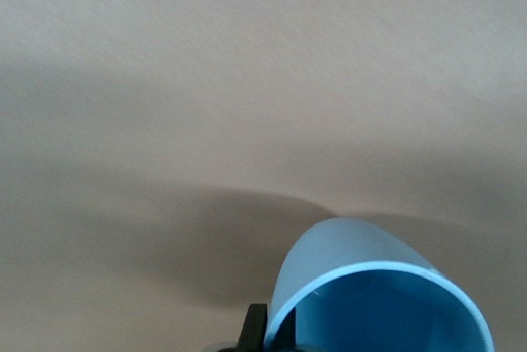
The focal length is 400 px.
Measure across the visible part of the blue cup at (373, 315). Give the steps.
True span: about 6.9 cm
Edges: (271, 308), (486, 324)
Span in the image = sqrt((486 - 271)^2 + (324 - 308)^2) = 216 px
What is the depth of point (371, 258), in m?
0.13
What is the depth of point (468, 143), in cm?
23.6
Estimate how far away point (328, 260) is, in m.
0.14
